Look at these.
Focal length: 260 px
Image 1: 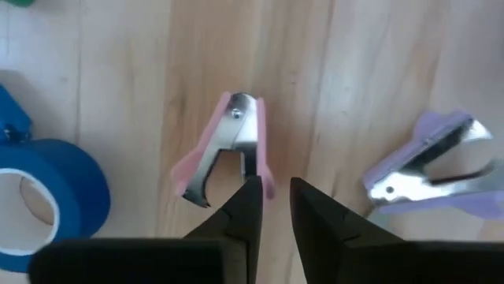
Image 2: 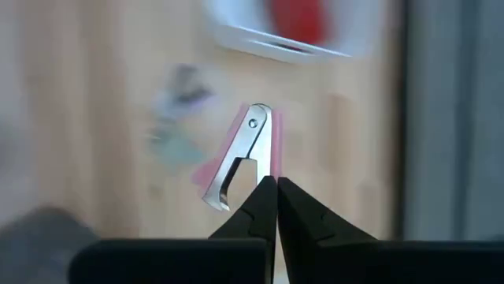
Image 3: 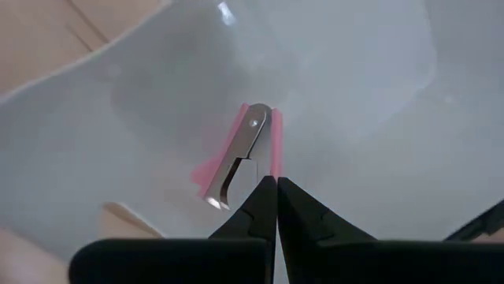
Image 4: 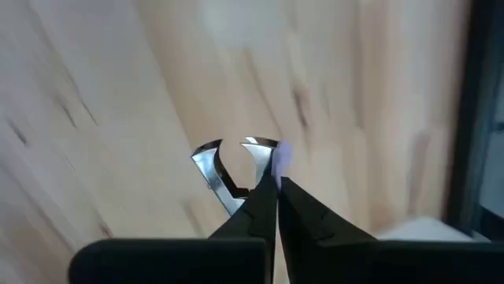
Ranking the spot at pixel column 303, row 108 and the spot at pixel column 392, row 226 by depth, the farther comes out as the spot at pixel column 392, row 226.
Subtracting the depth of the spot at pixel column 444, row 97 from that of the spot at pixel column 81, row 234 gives -53 mm.
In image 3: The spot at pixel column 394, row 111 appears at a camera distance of 182 mm.
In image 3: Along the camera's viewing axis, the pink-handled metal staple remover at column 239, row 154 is 155 mm out.
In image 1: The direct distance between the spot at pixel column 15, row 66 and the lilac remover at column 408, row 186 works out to 201 mm.
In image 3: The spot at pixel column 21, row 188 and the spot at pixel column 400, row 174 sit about 254 mm from each other.
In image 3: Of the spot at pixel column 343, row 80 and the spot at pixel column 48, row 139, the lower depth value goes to the spot at pixel column 48, row 139.
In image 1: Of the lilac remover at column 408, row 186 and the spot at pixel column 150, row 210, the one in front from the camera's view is the lilac remover at column 408, row 186.
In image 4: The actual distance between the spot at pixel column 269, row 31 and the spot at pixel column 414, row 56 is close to 119 mm.
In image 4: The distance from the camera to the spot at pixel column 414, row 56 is 195 mm.
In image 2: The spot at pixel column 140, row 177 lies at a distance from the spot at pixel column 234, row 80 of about 139 mm.
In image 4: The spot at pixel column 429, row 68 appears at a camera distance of 204 mm.
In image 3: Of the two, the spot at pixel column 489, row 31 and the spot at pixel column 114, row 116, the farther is the spot at pixel column 489, row 31.
